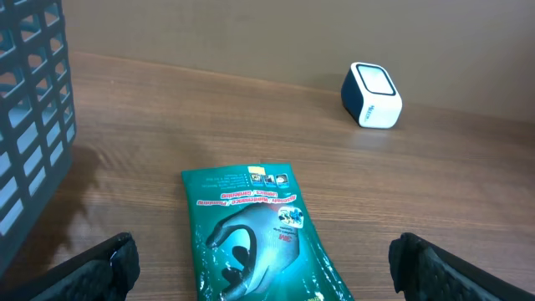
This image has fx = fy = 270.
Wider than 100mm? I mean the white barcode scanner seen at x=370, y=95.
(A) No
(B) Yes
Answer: (B) Yes
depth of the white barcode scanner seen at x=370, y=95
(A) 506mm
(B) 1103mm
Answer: (A) 506mm
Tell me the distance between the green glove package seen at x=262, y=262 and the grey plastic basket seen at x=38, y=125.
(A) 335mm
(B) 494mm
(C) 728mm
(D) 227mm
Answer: (D) 227mm
